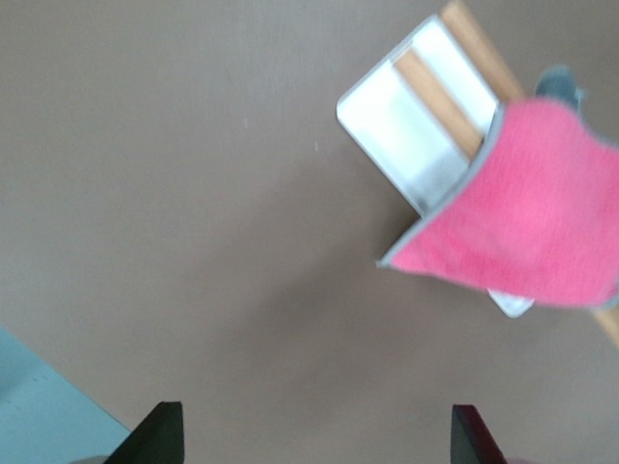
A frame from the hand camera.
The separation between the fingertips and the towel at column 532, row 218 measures 0.149 m.
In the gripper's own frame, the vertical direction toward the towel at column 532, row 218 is up.
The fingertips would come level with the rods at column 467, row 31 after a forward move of 0.098 m.
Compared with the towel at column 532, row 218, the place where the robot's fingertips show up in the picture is lower.
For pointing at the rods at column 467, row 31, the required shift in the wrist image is up.
